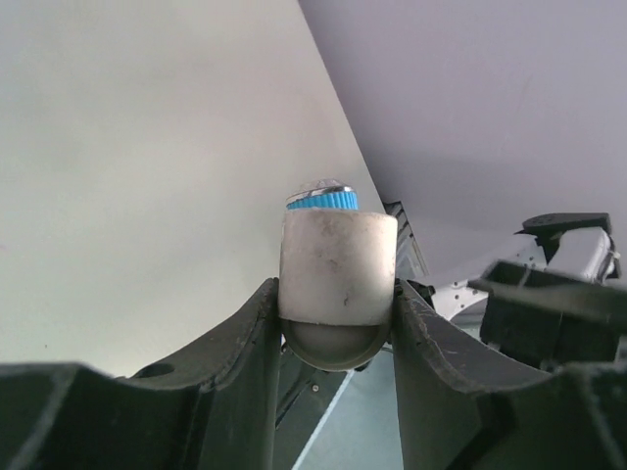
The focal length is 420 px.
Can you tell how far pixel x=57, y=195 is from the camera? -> 377 millimeters.
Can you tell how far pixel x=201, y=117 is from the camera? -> 516 millimeters.
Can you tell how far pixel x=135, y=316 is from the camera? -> 413 millimeters.
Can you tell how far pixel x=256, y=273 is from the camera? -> 541 millimeters.
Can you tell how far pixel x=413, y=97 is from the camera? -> 760 millimeters.
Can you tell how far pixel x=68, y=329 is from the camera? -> 366 millimeters.
